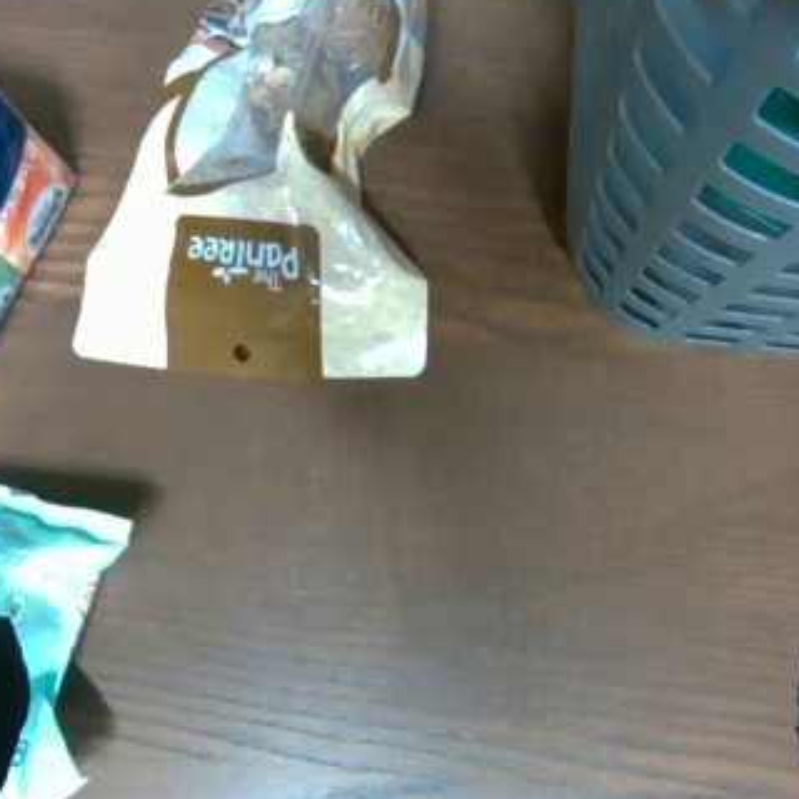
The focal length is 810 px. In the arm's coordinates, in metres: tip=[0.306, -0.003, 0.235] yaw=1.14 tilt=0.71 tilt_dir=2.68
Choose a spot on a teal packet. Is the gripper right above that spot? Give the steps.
Teal packet: at (26, 555)
Where the gripper would land: (391, 613)
Offset right in the image ~ -0.134 m
Offset up in the image ~ 0.020 m
Image right, in the arm's axes = (cos(yaw), sin(yaw)) = (cos(1.14), sin(1.14)) = (0.418, 0.909)
Image up, in the arm's axes = (-sin(yaw), cos(yaw)) = (-0.909, 0.418)
Move = offset right * image right + offset up * image up = -0.134 * (0.418, 0.909) + 0.020 * (-0.909, 0.418) = (-0.074, -0.113) m
Target = tip + move = (0.306, -0.003) + (-0.074, -0.113) = (0.232, -0.116) m
Distance to move = sqrt((-0.074)**2 + (-0.113)**2) = 0.135 m
Lined up (within 0.02 m)? 0.135 >= 0.02, so no
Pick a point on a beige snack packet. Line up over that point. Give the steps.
Beige snack packet: at (253, 280)
Where the gripper would land: (391, 613)
Offset right in the image ~ -0.058 m
Offset up in the image ~ 0.132 m
Image right, in the arm's axes = (cos(yaw), sin(yaw)) = (cos(1.14), sin(1.14)) = (0.418, 0.909)
Image up, in the arm's axes = (-sin(yaw), cos(yaw)) = (-0.909, 0.418)
Move = offset right * image right + offset up * image up = -0.058 * (0.418, 0.909) + 0.132 * (-0.909, 0.418) = (-0.144, 0.002) m
Target = tip + move = (0.306, -0.003) + (-0.144, 0.002) = (0.162, -0.001) m
Distance to move = sqrt((-0.144)**2 + 0.002**2) = 0.144 m
Lined up before moving (within 0.02 m)? 0.144 >= 0.02, so no
